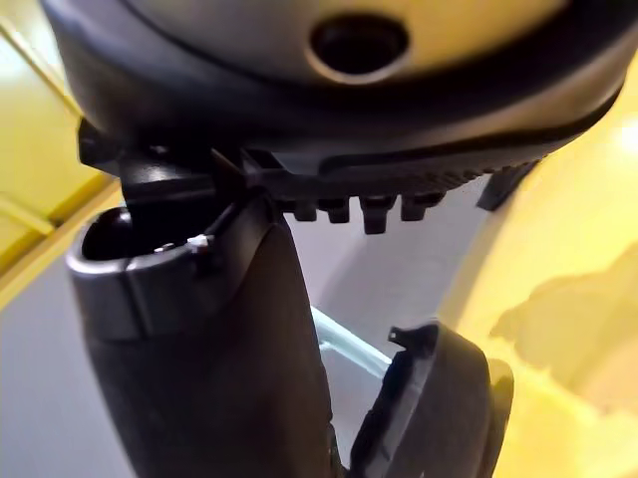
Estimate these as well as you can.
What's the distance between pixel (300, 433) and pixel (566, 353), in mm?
They're about 115 millimeters apart.
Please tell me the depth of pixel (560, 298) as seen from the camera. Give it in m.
0.146 meters.
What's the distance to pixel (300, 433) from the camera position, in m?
0.075 meters.
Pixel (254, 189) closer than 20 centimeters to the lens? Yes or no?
yes
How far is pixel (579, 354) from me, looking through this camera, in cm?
Maybe 11.5 centimeters.
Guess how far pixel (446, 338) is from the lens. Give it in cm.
14.7 centimeters or so.
